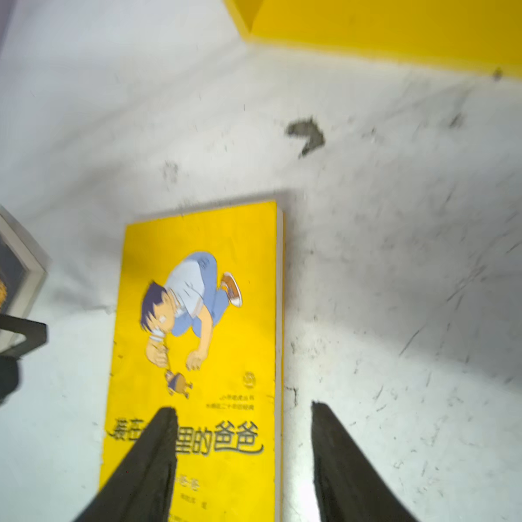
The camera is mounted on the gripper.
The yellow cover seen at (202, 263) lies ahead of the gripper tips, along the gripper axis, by 0.123 m.
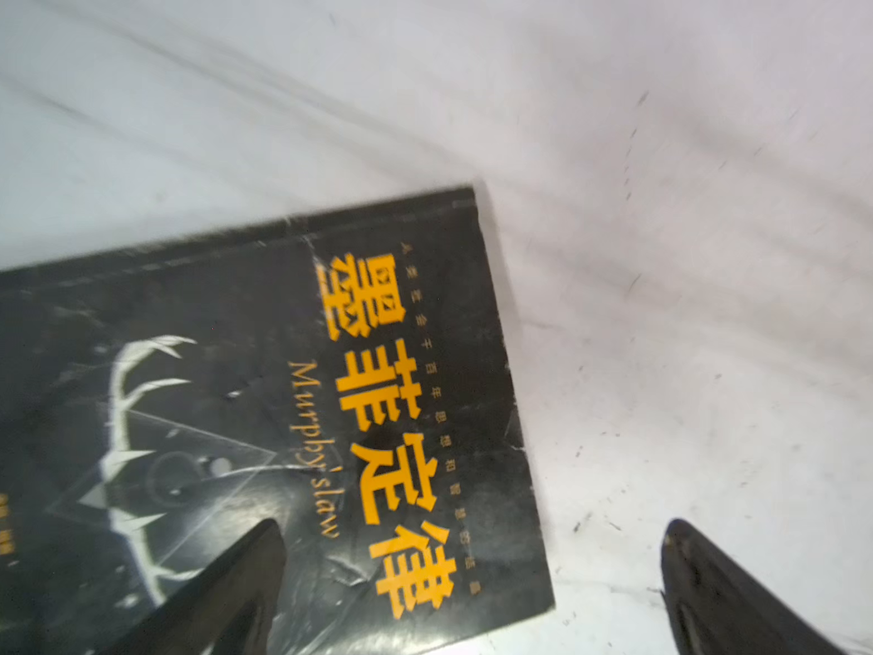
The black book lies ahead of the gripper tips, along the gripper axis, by 0.040 m.
